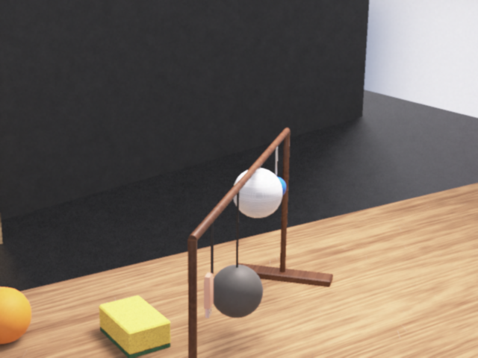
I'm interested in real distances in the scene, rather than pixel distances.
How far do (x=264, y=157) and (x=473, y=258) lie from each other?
0.520 m

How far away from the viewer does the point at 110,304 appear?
1157 mm

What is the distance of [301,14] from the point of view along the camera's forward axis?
530.0cm

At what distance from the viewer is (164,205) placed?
4.146m

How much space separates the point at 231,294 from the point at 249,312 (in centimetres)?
3.8

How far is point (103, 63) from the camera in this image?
417.4cm

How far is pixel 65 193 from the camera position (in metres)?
4.166

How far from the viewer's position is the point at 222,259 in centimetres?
141.8

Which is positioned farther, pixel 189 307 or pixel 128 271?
pixel 128 271

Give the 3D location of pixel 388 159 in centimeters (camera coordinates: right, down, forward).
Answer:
(90.4, -11.9, 501.3)

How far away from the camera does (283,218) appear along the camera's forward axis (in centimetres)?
131.1

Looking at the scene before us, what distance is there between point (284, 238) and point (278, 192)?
0.784ft

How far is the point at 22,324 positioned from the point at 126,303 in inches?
5.68

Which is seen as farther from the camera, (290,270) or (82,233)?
(82,233)

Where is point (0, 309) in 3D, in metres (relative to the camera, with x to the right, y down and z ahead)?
(-0.314, 0.171, 1.091)

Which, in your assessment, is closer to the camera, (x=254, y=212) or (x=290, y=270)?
(x=254, y=212)

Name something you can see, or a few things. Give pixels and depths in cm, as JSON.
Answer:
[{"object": "ball", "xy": [237, 291], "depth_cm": 101.2}, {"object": "plug", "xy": [208, 294], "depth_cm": 91.2}]

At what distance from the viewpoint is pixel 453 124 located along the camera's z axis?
5.890m
